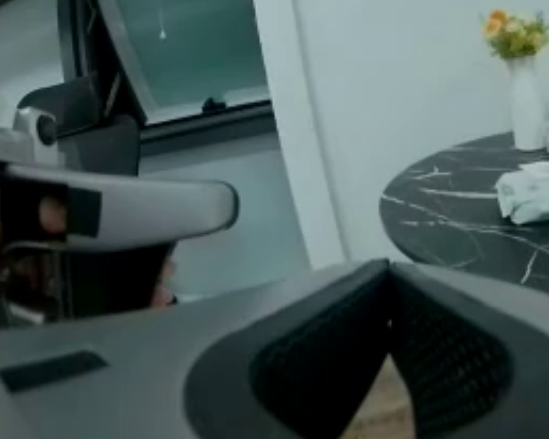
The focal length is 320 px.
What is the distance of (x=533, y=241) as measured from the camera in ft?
1.109

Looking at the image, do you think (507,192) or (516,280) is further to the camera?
(507,192)

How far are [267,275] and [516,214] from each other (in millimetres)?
1307

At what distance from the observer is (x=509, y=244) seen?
1.180ft

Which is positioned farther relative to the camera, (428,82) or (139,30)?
(139,30)

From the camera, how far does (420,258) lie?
424mm

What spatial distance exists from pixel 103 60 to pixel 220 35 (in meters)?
0.598

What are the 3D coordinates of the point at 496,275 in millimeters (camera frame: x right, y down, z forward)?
(244, 82, 322)

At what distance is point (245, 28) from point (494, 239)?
4.405 ft

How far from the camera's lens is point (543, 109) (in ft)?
1.805

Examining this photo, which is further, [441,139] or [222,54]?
[222,54]

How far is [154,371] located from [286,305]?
38 millimetres

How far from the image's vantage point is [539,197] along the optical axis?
13.73 inches

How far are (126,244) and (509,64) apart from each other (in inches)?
32.31

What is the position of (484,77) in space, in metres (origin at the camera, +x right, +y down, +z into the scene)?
(0.629, -0.415, 0.770)

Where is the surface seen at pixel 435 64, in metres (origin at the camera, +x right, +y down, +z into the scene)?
(0.461, -0.450, 0.794)

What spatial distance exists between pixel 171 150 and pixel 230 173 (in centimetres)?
27.8

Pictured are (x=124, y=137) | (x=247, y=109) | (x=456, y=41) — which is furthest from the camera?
(x=247, y=109)

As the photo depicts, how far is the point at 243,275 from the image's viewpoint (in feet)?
5.326

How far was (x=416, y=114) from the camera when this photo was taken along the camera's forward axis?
0.864 metres

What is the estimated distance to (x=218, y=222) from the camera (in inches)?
6.54

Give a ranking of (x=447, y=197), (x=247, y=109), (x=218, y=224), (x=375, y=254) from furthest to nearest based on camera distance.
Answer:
(x=247, y=109)
(x=375, y=254)
(x=447, y=197)
(x=218, y=224)

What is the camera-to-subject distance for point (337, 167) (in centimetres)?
97.9
